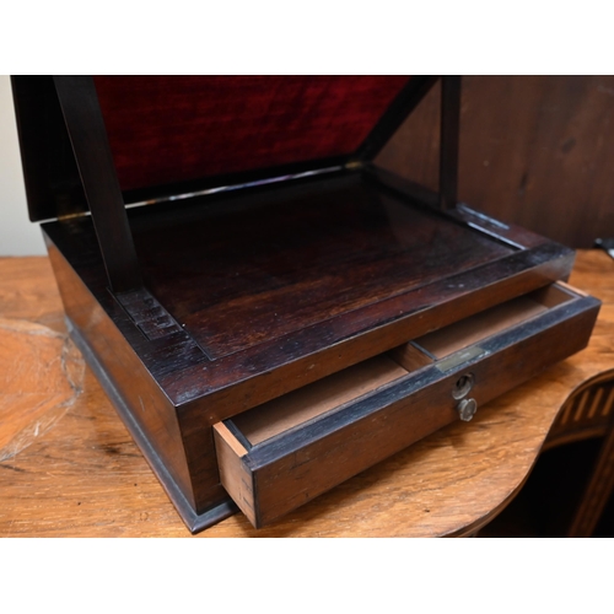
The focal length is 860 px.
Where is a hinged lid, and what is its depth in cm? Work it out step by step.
Position in the image: (208, 132)
Opposite edges: (23, 150), (414, 106)
Size in pixels = sqrt((414 - 23)^2 + (150 - 106)^2) = 393 px
True size: about 34.8 cm
Depth = focal length * true size / size in pixels = 860 * 34.8 / 393 = 76.2 cm
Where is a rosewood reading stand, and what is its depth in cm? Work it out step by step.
Position in the image: (278, 279)
Opposite edges: (22, 156), (528, 377)
Size in pixels = sqrt((528 - 22)^2 + (377 - 156)^2) = 552 px
True size: about 43.2 cm
Depth = focal length * true size / size in pixels = 860 * 43.2 / 552 = 67.3 cm
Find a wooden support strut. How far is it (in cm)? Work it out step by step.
Position in the image: (100, 179)
Opposite edges: (70, 76), (127, 290)
Size in pixels = sqrt((127 - 70)^2 + (290 - 76)^2) = 221 px
True size: about 15.5 cm
Depth = focal length * true size / size in pixels = 860 * 15.5 / 221 = 60.3 cm
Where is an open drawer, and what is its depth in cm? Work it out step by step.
Position in the image: (391, 402)
Opposite edges: (225, 483), (597, 302)
Size in pixels = sqrt((597 - 225)^2 + (483 - 302)^2) = 414 px
True size: about 29.4 cm
Depth = focal length * true size / size in pixels = 860 * 29.4 / 414 = 61.1 cm
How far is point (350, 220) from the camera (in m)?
0.787
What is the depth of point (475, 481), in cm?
63.0
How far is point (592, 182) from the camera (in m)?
1.016
